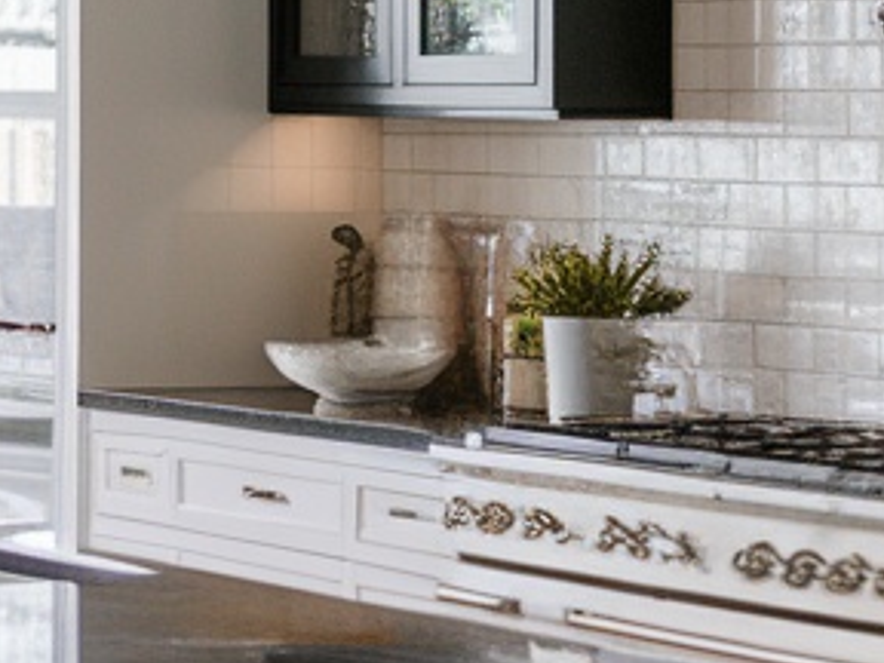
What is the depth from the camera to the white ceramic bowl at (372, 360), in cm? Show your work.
Opposite edges: (284, 378), (455, 345)
Actual size parallel to the image plane ≈ 31.6 cm
Size in the image = √((455 - 284)² + (378 - 345)²) = 174 px
Focal length ≈ 3760 px
Distance from the camera = focal length · actual size / size in the image = 3760 · 31.6 / 174 = 682.9 cm
